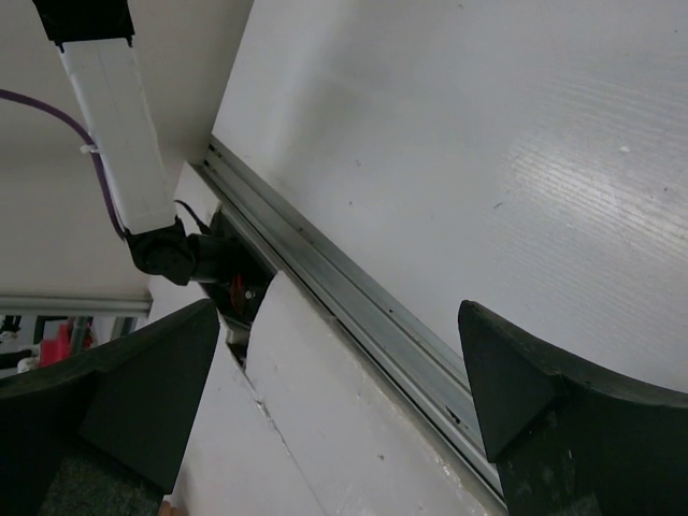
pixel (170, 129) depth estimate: 74.0 centimeters.
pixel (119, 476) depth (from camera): 8.8 centimeters.
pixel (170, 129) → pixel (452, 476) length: 70.3 centimeters.
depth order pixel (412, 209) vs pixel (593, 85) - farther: Pixel (412, 209).
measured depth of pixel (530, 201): 28.4 centimeters.
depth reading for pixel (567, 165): 26.9 centimeters.
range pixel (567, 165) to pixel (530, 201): 3.2 centimeters.
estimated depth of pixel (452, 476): 30.0 centimeters.
